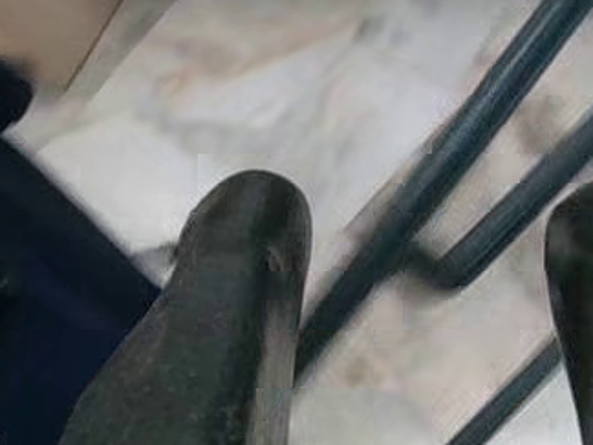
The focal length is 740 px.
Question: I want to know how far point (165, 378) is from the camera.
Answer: About 0.064m.

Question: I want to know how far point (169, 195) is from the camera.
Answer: About 1.056m.

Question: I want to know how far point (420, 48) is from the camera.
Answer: About 1.052m.

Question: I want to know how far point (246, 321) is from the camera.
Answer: About 0.070m.

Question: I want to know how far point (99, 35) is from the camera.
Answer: About 1.270m.

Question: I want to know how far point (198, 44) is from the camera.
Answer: About 1.189m.

